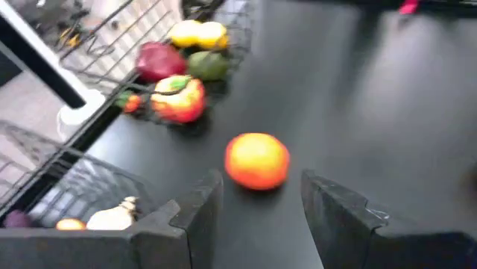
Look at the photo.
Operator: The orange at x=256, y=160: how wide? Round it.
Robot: ~8 centimetres.
